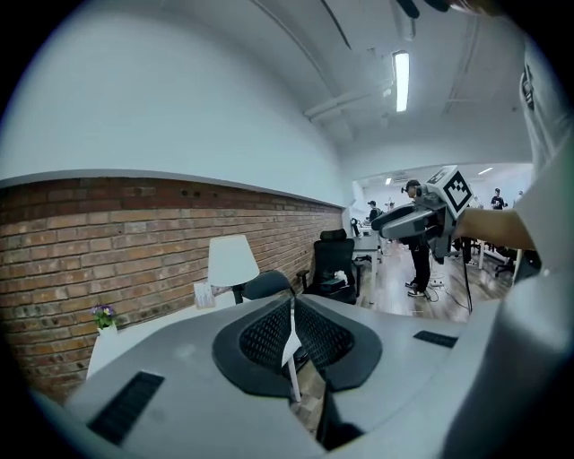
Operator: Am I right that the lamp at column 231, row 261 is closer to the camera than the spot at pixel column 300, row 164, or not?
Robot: Yes
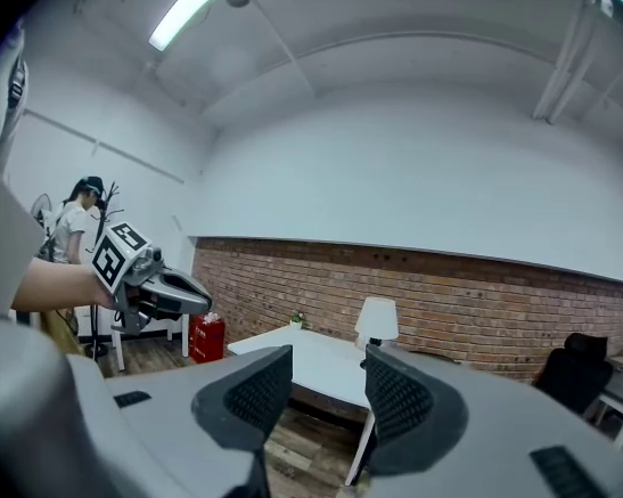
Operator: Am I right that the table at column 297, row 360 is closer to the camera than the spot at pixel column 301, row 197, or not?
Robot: Yes
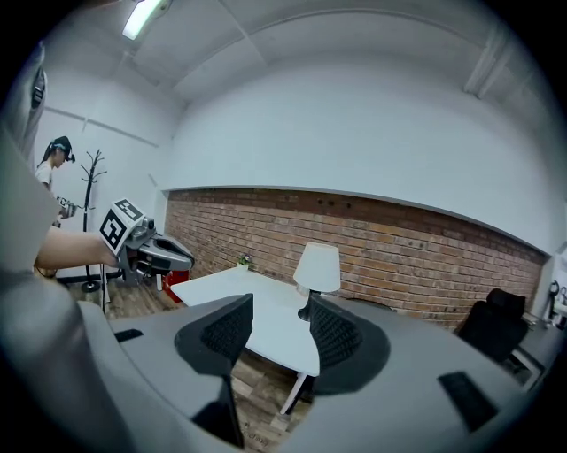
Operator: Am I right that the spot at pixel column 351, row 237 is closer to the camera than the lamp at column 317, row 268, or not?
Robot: No
